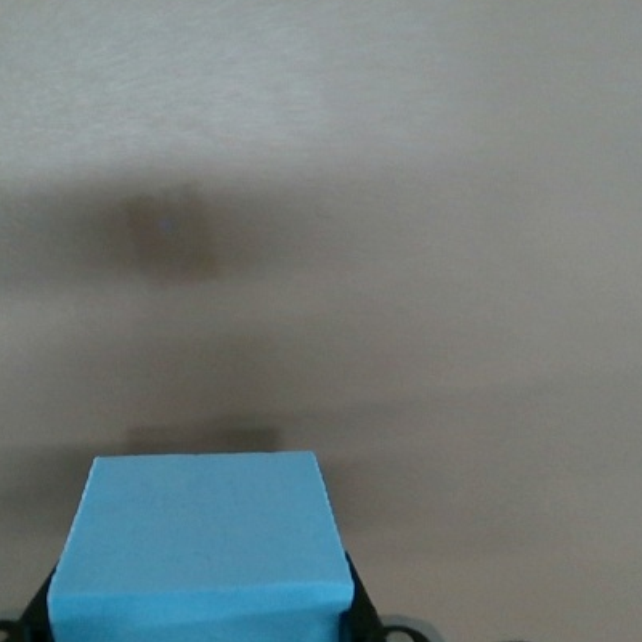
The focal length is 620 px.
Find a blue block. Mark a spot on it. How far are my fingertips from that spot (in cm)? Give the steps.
Where the fingertips would meet: pixel (208, 577), depth ≈ 16.4 cm
Blue block: pixel (201, 588), depth ≈ 11.9 cm
Ahead = object depth - fingertip depth = 11.9 - 16.4 = -4.5 cm
Right of the fingertips ≈ 0.2 cm
Down from the fingertips ≈ -1.5 cm
Straight-line distance = sqrt(ahead^2 + right^2 + down^2) = sqrt((-4.5)^2 + 0.2^2 + (-1.5)^2) = 4.7 cm
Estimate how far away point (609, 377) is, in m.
0.206
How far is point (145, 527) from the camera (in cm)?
13.5
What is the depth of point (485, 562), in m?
0.221
